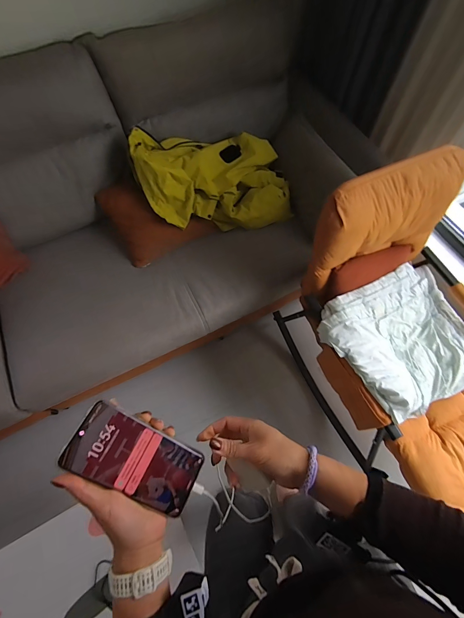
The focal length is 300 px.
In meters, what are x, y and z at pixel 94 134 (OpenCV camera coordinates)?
(-0.532, -0.675, 1.148)

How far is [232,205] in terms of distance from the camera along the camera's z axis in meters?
1.22

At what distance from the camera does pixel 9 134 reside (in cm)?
101.5

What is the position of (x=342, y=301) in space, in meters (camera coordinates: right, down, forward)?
(0.374, -0.027, 1.001)

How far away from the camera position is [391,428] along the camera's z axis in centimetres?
88.9

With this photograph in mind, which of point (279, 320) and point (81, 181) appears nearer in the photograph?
point (81, 181)

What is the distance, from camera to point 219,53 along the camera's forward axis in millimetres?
1136

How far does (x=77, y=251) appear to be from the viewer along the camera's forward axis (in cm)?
125.5

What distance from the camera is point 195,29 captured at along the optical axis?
1.06 meters

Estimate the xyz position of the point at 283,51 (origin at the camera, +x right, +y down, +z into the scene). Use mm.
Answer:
(208, -1035, 1192)

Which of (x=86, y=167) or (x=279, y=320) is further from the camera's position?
(x=279, y=320)

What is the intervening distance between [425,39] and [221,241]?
97.4 cm

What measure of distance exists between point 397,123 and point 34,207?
1.49 meters

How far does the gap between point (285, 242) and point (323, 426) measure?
32.78 inches

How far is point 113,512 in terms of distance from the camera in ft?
1.03

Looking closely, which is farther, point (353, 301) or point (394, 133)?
point (394, 133)

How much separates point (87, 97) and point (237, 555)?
147.0 centimetres

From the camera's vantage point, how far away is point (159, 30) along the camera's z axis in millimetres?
1024

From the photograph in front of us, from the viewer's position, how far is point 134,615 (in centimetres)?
29.9

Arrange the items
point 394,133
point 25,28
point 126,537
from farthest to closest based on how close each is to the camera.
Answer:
1. point 394,133
2. point 25,28
3. point 126,537

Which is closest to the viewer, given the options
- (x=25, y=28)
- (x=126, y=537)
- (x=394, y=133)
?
(x=126, y=537)

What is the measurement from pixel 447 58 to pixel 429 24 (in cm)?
12.4

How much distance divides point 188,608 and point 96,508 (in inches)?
5.58
